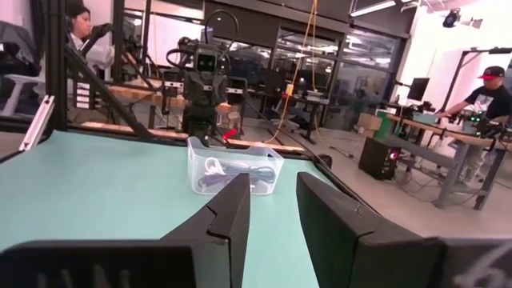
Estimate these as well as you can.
Compute the lateral displacement of the container at (x=216, y=163) from the center of the fingertips. I need it in centimetres. Roughly is fine.
8 cm left
Would the gripper still be short of the container at (x=216, y=163) after advancing 16 cm in the direction it points? (Y/N)
Y
